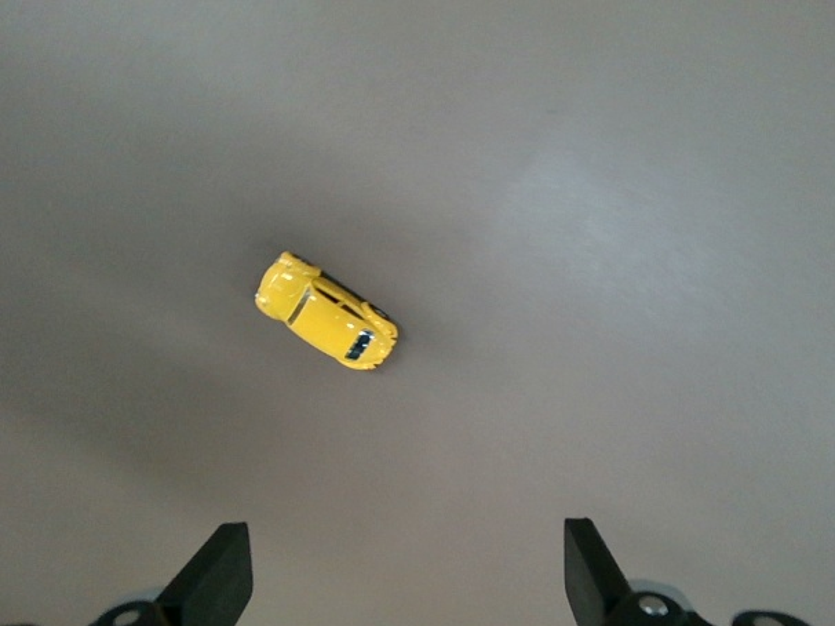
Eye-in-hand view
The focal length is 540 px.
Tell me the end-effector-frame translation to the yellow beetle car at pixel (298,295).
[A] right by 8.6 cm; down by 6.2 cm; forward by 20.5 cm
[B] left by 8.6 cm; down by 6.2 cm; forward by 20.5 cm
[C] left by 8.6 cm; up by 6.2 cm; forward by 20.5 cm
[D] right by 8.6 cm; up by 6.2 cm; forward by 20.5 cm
C
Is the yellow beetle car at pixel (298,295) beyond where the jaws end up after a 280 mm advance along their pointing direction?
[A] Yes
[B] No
B
